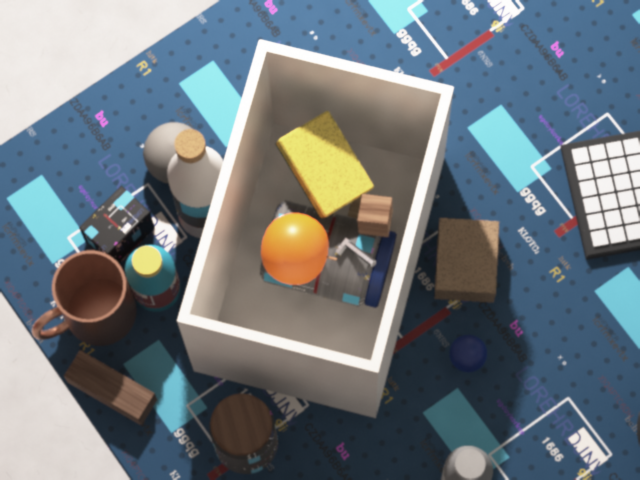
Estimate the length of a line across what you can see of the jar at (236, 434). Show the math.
Actual span ~ 6.7 cm
Edge pixels: (212, 440), (275, 427)
Span in pixels = sqrt((275 - 212)**2 + (440 - 427)**2) = 64 px
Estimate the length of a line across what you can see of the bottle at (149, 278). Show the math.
Actual span ~ 5.1 cm
Edge pixels: (130, 286), (175, 269)
Span in pixels = sqrt((175 - 130)**2 + (286 - 269)**2) = 48 px
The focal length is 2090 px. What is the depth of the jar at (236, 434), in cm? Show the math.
Depth = focal length * actual span / span in pixels = 2090 * 6.7 / 64 = 218.8 cm
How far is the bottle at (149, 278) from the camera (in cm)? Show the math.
Depth = focal length * actual span / span in pixels = 2090 * 5.1 / 48 = 222.1 cm
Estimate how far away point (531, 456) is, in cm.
219.4
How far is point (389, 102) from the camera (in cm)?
214.0
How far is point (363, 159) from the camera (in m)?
2.286
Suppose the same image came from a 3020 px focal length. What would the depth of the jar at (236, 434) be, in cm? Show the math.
Depth = focal length * actual span / span in pixels = 3020 * 6.7 / 64 = 316.2 cm
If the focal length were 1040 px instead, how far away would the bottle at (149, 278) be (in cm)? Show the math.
Depth = focal length * actual span / span in pixels = 1040 * 5.1 / 48 = 110.5 cm
